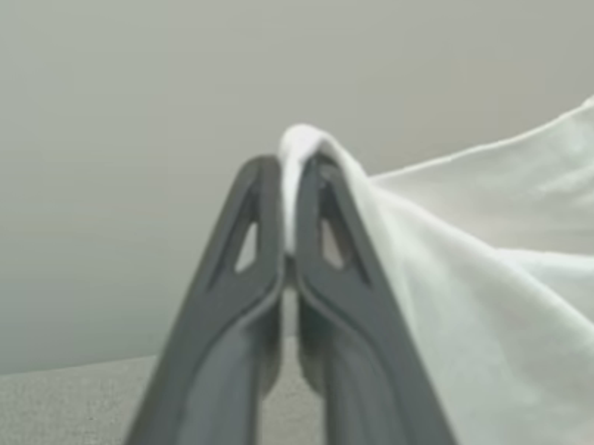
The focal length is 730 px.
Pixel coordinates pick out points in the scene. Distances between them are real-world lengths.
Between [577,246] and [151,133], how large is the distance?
0.557 m

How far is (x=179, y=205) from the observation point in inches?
28.26

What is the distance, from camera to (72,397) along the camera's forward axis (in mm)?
505

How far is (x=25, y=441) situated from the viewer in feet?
1.536

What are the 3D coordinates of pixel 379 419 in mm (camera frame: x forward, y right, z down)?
(68, 7, 18)

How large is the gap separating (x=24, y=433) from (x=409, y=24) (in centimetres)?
46.9

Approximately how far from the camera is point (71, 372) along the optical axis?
536 mm

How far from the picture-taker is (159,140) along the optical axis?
2.213 feet

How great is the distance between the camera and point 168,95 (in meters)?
0.651

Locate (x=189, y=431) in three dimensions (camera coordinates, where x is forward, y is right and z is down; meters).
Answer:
(0.065, -0.009, 0.018)

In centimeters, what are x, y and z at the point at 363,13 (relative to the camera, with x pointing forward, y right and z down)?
(64.9, 6.2, -19.4)

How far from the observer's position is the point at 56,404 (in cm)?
49.9

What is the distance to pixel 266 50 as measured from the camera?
648mm

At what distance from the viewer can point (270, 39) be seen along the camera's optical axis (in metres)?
0.643
